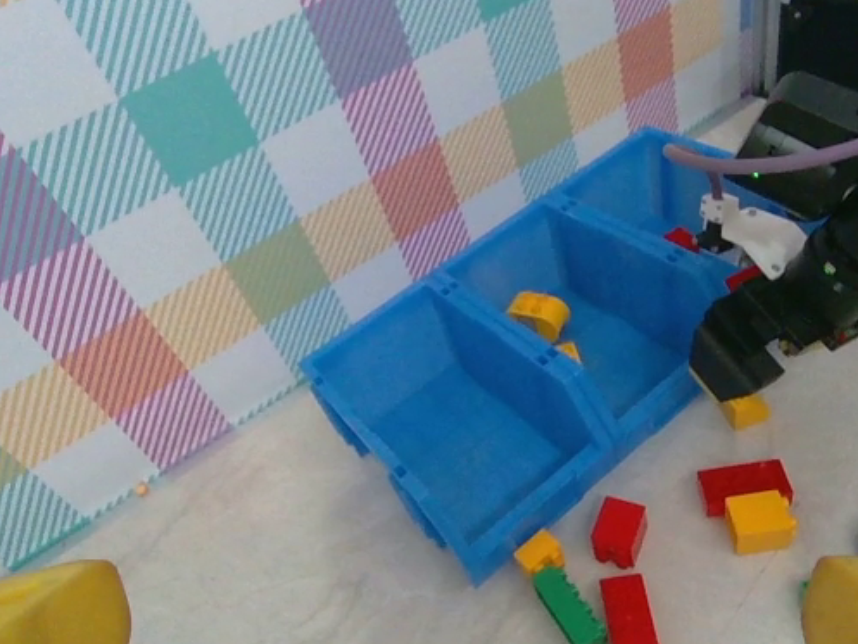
how far left or right do the fingers have to go to be in line with the green brick near <558, 593>
2.9 inches right

How much space is there between your fingertips and the red lego near <618, 529>?
roughly 17.6 inches

Quick one: depth of the green brick near <558, 593>?
roughly 19.3 inches

